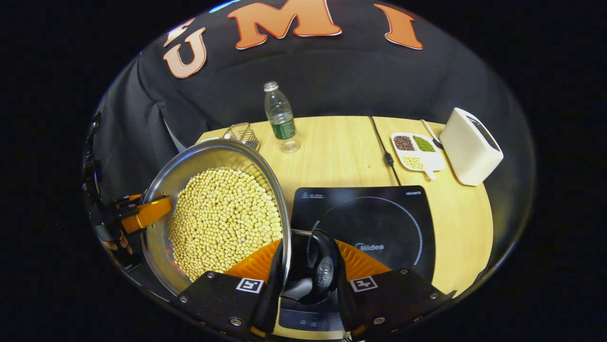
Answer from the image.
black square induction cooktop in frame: Yes
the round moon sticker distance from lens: Can't see any round moon sticker
